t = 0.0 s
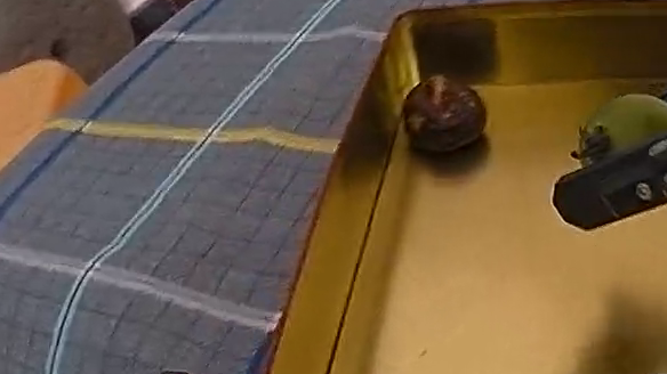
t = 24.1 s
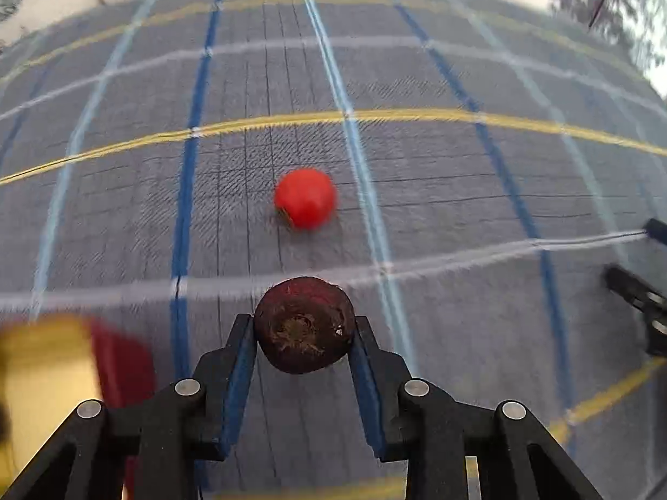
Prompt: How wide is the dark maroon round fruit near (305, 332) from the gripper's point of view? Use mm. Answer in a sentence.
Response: From the image, the width of the dark maroon round fruit near (305, 332) is estimated at 33mm.

